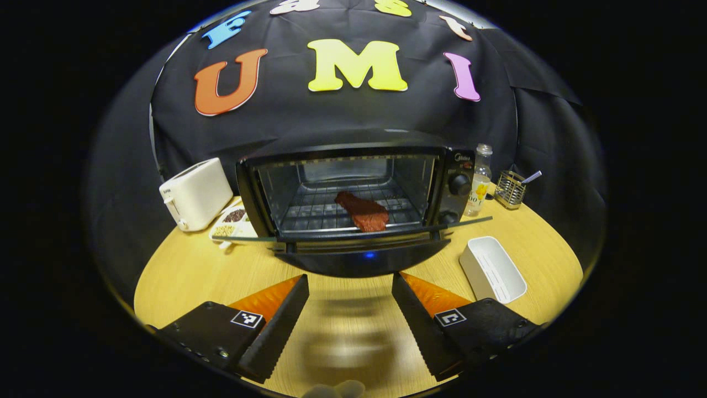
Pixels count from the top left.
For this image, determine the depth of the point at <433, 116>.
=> Along the camera's viewing axis, the point at <433, 116> is 21.8 inches out.
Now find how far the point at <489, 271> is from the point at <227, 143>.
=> In the real scene, the point at <227, 143> and the point at <489, 271> are separated by 32.1 inches, point to point.
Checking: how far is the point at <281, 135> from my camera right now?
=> From the viewpoint of this photo, the point at <281, 135> is 20.1 inches away.
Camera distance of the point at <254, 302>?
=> From the viewpoint of this photo, the point at <254, 302> is 3.4 inches away.
